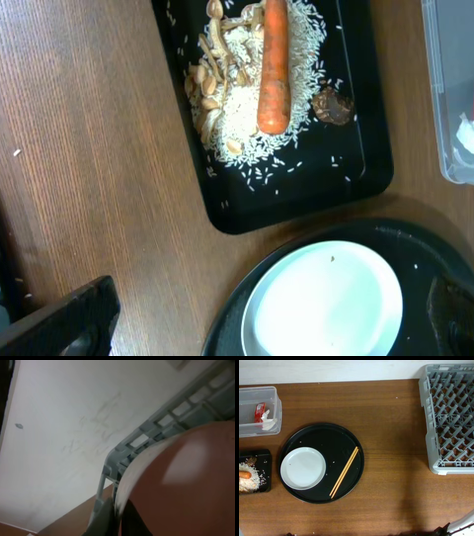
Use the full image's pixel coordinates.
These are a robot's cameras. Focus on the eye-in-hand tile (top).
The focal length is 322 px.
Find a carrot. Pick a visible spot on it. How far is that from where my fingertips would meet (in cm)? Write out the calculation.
Where the fingertips would meet: at (273, 293), depth ≈ 9.5 cm
Carrot: at (275, 68), depth ≈ 27.7 cm
Forward = object depth - fingertip depth = 27.7 - 9.5 = 18.2 cm
Right of the fingertips ≈ -0.1 cm
Down from the fingertips ≈ -12.9 cm
Total distance = √(forward² + right² + down²) = √(18.2² + (-0.1)² + (-12.9)²) = 22.3 cm
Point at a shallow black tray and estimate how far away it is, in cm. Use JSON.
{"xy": [286, 198], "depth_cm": 33.7}
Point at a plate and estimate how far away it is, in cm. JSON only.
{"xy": [325, 302], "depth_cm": 36.5}
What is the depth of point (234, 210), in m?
0.33
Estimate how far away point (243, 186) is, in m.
0.33
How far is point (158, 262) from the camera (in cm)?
31.8
